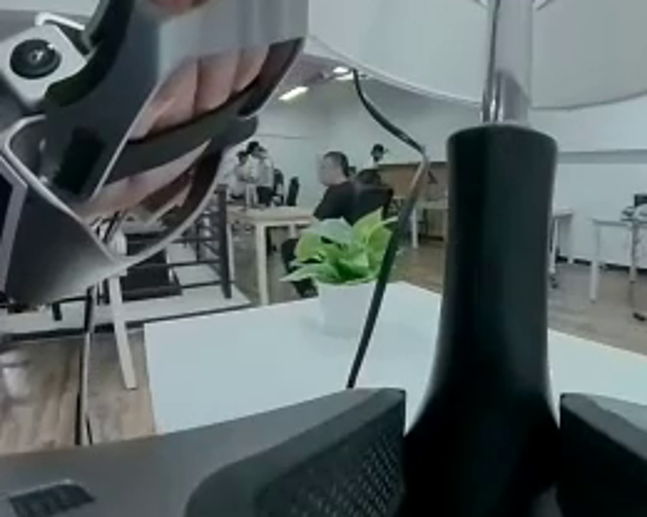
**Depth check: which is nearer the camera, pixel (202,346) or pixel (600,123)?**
pixel (202,346)

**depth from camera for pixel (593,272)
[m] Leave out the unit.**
2.71

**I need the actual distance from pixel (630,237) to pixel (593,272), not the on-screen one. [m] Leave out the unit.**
1.17

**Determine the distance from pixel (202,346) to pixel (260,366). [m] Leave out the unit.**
0.13

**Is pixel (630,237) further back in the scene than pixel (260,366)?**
Yes

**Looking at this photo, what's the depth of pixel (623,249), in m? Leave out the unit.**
3.31

